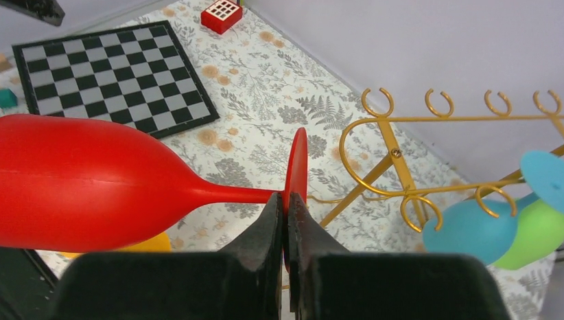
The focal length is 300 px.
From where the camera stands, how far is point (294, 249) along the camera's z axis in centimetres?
7.8

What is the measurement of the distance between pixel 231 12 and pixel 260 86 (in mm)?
230

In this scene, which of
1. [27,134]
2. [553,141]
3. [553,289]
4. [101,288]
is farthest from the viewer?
[553,289]

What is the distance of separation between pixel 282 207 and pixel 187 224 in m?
0.447

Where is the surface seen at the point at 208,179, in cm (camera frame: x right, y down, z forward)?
(-14.1, 3.8, 57.5)

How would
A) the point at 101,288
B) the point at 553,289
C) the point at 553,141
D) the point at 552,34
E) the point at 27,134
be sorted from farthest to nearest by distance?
1. the point at 553,289
2. the point at 553,141
3. the point at 552,34
4. the point at 27,134
5. the point at 101,288

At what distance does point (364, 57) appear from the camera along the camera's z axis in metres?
0.702

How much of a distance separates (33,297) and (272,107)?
534 mm

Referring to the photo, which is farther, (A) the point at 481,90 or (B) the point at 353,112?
(B) the point at 353,112

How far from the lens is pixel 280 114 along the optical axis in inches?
26.88

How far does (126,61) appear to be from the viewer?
0.646m

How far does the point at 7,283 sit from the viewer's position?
0.436 metres

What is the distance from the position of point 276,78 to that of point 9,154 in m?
0.635

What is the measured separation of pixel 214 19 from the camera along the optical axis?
753 millimetres

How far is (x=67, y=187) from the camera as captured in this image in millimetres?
140

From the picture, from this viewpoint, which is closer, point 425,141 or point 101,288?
point 101,288

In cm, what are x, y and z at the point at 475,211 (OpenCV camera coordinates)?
(22.4, 5.9, 33.6)

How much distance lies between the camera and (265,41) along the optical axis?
2.591 feet

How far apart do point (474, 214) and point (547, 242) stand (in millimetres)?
91

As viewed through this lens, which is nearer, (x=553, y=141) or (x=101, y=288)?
(x=101, y=288)

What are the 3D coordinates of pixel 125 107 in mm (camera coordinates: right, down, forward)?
(-309, -104, 591)

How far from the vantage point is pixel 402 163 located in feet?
0.857

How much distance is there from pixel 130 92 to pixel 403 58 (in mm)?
582
